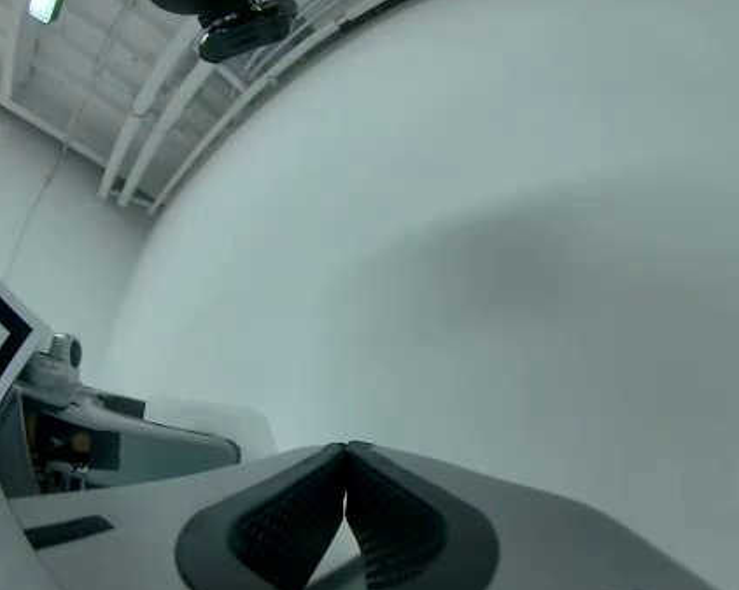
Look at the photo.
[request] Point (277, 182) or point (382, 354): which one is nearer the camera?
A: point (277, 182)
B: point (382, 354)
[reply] B
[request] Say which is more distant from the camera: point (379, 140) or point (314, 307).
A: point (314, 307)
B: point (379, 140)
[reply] B
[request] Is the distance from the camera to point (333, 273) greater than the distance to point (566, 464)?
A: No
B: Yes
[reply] B
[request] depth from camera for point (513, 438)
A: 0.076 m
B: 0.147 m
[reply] B
